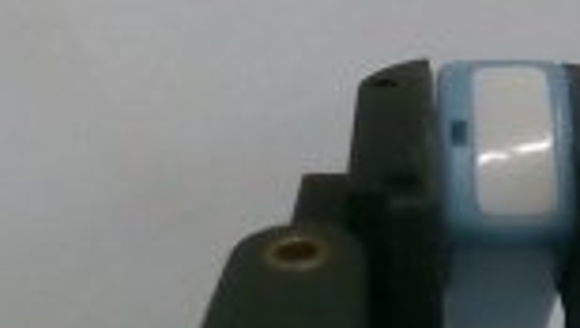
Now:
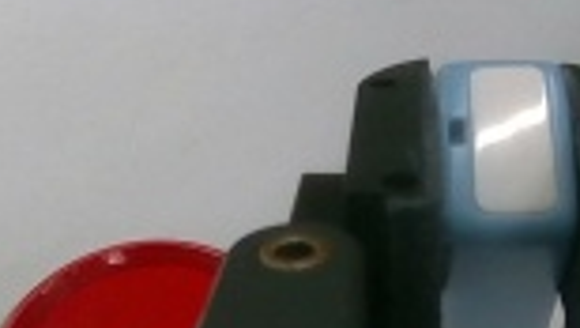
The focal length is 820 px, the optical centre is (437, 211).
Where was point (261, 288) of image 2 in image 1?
on the gripper
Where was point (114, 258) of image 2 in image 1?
out of view
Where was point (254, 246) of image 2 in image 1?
on the gripper
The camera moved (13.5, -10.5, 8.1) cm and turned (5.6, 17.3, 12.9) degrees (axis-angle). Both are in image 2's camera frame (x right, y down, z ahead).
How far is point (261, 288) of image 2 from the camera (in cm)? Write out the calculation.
In image 1: it moves with the camera, so can't triangulate
Depth by eye ≈ 7.4 cm
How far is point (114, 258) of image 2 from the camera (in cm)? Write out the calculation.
In image 1: out of view, so can't triangulate
Depth by eye ≈ 22.1 cm
